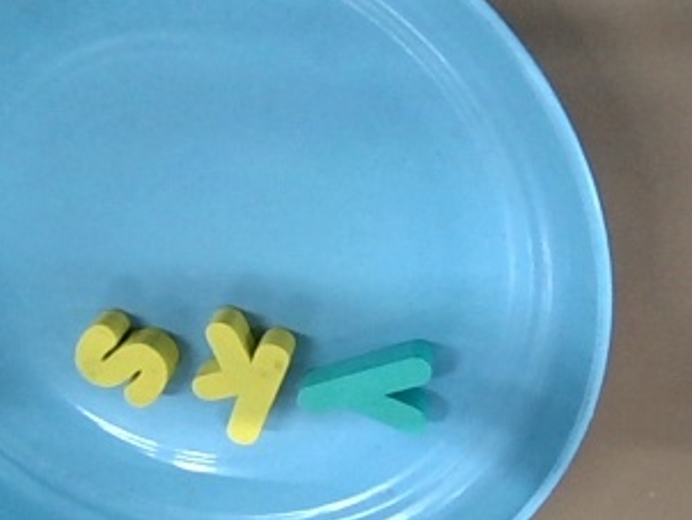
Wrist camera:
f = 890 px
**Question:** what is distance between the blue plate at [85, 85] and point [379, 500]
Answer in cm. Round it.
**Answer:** 13

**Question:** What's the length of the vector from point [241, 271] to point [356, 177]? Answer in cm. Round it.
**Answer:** 4

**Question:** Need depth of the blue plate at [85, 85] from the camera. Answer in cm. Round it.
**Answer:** 21

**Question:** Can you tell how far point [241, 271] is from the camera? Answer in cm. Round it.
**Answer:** 22

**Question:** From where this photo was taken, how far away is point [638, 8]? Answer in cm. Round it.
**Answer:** 18

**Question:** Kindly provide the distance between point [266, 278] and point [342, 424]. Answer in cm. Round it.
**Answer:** 4

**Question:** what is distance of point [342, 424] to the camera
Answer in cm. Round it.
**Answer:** 23

